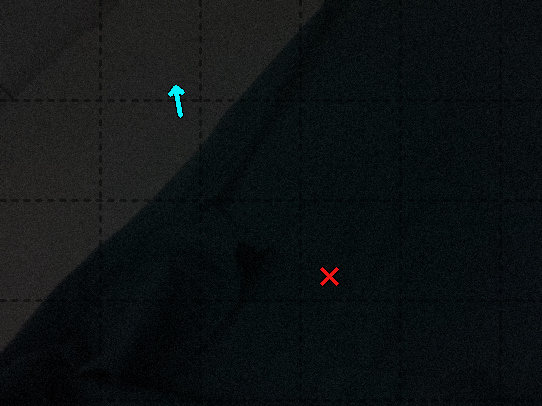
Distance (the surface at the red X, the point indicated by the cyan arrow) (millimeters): 320
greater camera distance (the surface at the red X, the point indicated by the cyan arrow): point indicated by the cyan arrow
